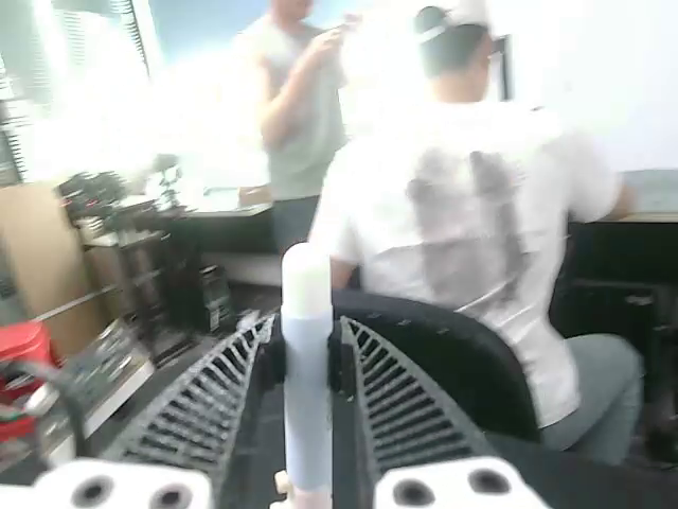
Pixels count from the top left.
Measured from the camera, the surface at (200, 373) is 102mm away.
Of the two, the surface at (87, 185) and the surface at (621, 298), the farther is the surface at (87, 185).
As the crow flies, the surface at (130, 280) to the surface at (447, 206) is 2149mm.
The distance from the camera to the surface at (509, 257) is 737mm.
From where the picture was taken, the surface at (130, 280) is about 2491mm away.
